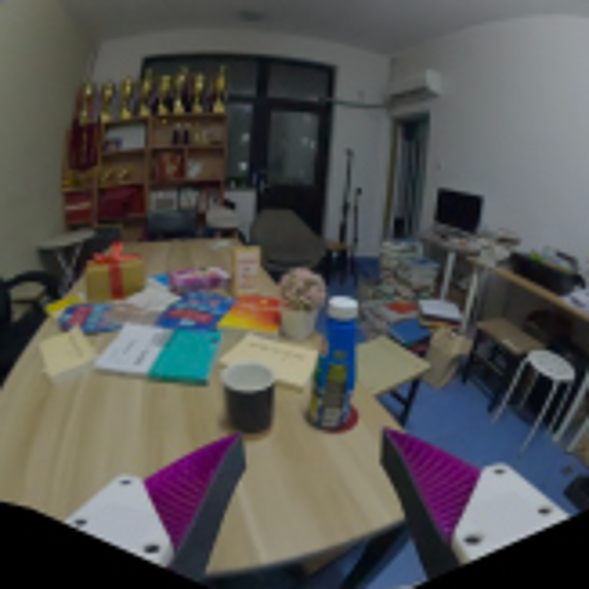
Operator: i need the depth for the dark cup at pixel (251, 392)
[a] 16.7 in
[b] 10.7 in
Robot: [a]
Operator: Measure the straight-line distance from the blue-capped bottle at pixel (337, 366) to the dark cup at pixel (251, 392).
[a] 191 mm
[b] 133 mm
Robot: [b]
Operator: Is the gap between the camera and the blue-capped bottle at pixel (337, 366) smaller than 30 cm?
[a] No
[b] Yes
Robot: [a]
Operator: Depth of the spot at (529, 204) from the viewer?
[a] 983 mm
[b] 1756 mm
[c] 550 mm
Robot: [b]
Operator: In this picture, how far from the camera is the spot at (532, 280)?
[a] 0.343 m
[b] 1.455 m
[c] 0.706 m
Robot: [b]
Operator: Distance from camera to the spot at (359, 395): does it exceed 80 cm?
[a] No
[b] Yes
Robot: [a]
